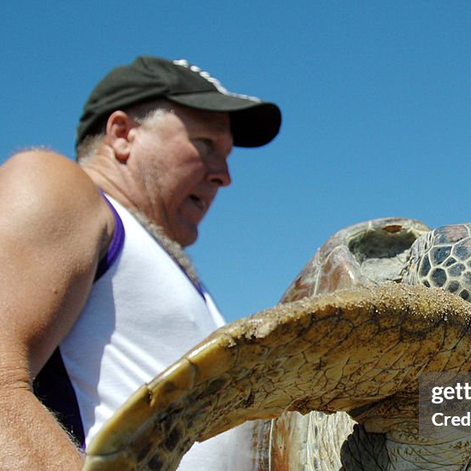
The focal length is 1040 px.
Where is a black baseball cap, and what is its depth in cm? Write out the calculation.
Position in the image: (180, 92)
Edges: (97, 86), (280, 113)
Size in the image = sqrt((280 - 97)^2 + (113 - 86)^2) = 185 px
Physical size ≈ 25.0 cm
Depth = focal length * physical size / size in the image = 1040 * 25.0 / 185 = 140.5 cm
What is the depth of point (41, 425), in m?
0.897
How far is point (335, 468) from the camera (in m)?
0.993
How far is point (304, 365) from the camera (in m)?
0.814
